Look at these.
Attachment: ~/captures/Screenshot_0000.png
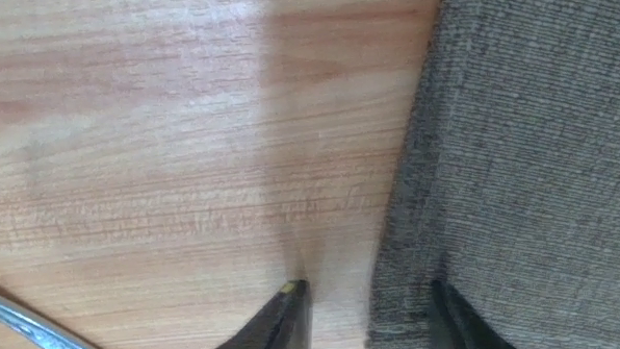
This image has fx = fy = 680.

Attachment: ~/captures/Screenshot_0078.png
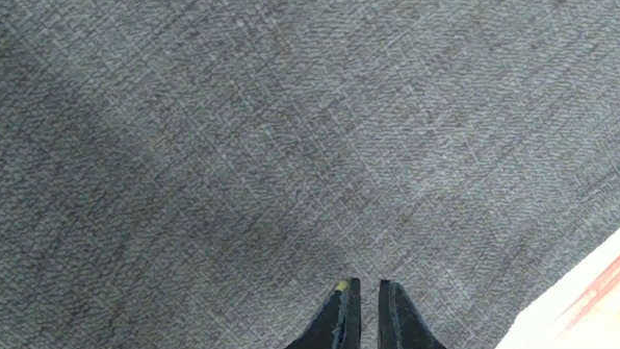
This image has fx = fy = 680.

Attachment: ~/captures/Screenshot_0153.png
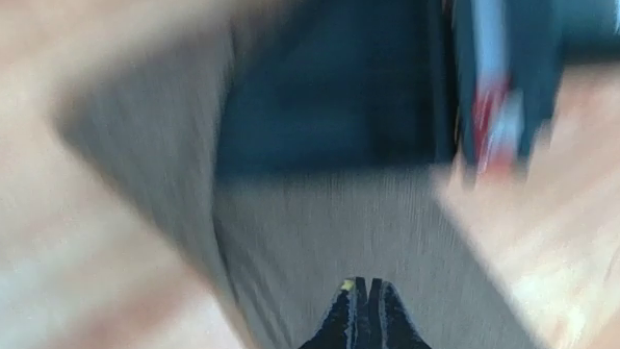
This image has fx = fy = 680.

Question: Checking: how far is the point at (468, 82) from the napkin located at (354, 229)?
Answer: 9.3 centimetres.

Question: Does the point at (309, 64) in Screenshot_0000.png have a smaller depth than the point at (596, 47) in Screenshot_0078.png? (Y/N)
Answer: Y.

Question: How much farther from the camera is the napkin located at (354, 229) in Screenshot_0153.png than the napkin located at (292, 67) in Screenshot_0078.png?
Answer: 9.3 centimetres.

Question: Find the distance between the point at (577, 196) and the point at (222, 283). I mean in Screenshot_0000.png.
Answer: 7.9 centimetres.

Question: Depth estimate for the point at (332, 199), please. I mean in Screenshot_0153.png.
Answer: 23.3 centimetres.

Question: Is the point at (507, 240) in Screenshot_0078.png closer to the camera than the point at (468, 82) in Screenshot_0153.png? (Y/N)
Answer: N.

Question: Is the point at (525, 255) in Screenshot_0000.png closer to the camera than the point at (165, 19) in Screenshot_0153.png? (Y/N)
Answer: Y.

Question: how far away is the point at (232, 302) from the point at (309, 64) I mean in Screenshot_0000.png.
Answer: 6.0 centimetres.

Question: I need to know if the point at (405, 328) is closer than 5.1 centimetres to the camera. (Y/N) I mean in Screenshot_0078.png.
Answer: N.

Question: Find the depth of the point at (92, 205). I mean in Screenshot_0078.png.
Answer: 13.6 centimetres.

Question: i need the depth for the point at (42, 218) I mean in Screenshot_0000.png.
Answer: 14.8 centimetres.

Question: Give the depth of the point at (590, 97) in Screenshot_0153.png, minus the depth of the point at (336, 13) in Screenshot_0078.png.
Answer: 12.7 centimetres.

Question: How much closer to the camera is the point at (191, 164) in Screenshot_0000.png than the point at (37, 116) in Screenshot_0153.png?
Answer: 6.5 centimetres.

